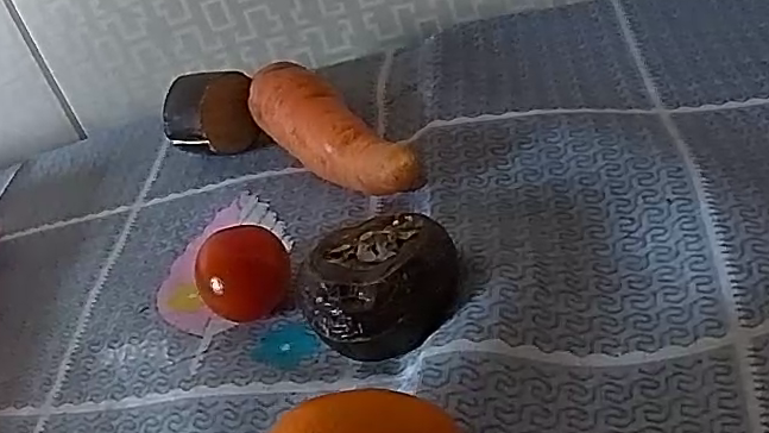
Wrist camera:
The horizontal direction the tomato @ (241, 268) must move in the image to reach the dark wrinkled fruit @ (379, 278) is right.
the location of the tomato @ (241, 268) relative to the carrot @ (301, 112), in camera left/right, up/down, forward/back: 0.5 inches left, 2.2 inches down and 1.8 inches back
The answer for where the carrot @ (301, 112) is vertically in the image relative to the dark wrinkled fruit @ (379, 278) is up.
